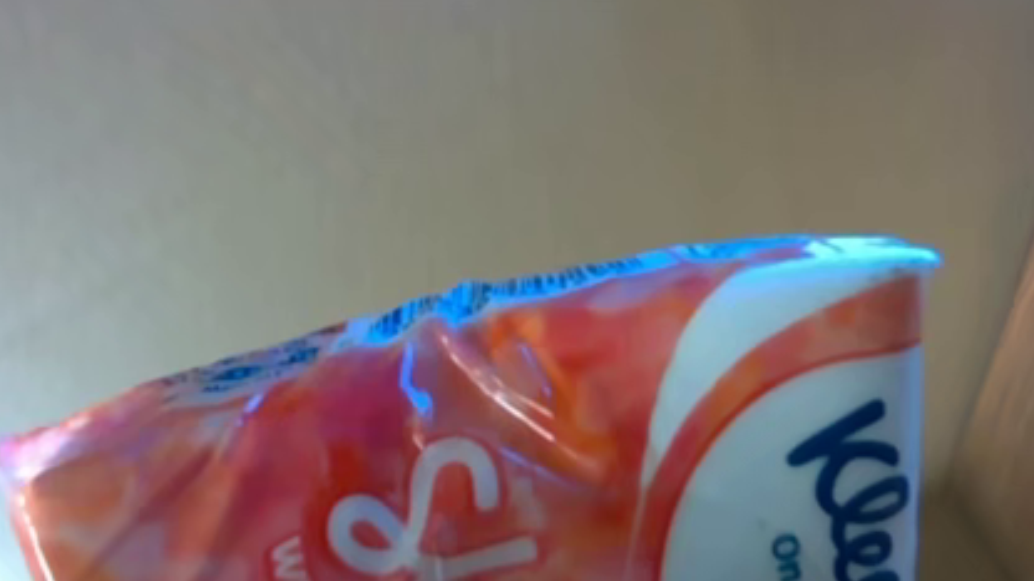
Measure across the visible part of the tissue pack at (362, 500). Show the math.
True size ≈ 7.2 cm
Endpoints: (8, 500), (918, 500)
Apparent size = 918 - 8 = 910 px
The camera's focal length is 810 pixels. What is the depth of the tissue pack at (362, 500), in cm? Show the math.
Distance from the camera = focal length * true size / apparent size = 810 * 7.2 / 910 = 6.4 cm
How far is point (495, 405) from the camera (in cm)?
6.3
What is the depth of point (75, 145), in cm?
17.4
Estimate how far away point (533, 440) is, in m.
0.062
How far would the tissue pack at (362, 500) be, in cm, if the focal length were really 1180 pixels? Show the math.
Distance from the camera = focal length * true size / apparent size = 1180 * 7.2 / 910 = 9.3 cm
